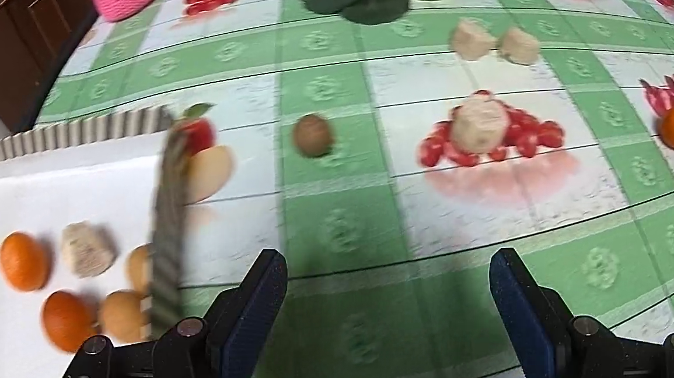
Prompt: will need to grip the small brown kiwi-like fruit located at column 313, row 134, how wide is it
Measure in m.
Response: 0.022 metres

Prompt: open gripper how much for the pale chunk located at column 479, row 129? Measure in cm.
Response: 3.2 centimetres

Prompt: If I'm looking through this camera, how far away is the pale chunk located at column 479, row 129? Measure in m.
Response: 0.182 metres

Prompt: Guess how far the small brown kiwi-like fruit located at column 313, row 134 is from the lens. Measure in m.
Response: 0.179 metres

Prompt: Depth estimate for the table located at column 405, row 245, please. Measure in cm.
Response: 16.6 centimetres

